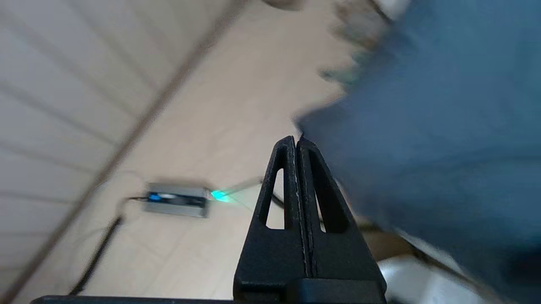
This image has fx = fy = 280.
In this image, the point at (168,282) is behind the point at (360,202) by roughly 46.5 cm.
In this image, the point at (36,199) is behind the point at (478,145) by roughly 55.7 cm.
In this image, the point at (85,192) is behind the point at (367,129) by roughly 67.7 cm.
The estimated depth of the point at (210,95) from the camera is 120.9 cm.
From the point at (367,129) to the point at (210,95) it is 90.6 cm.
